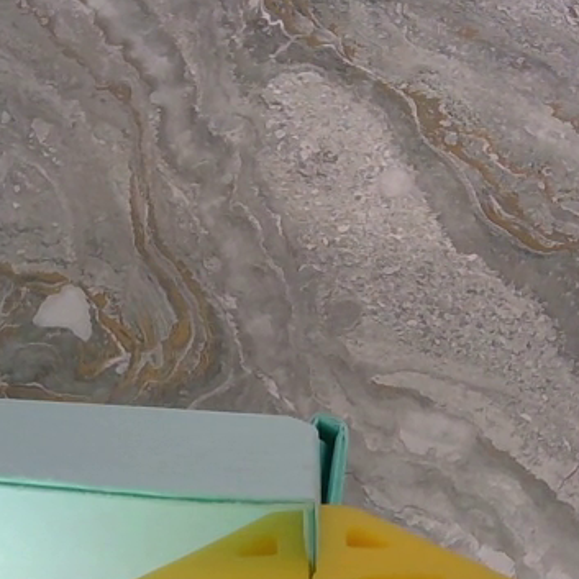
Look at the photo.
Lining up the fingers on the paper box @ (23, 515) means moving them 0.044 meters to the left and 0.001 meters up.
